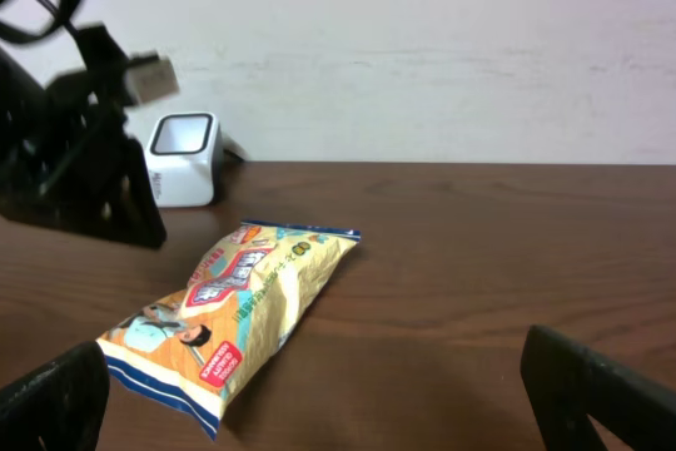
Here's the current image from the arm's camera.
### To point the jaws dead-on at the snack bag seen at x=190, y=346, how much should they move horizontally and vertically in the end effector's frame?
The gripper should go 2.8 in to the left and 4.1 in down.

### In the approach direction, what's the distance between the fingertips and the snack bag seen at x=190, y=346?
I'd say 4.9 in.

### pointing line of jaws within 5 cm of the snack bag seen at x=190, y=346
no

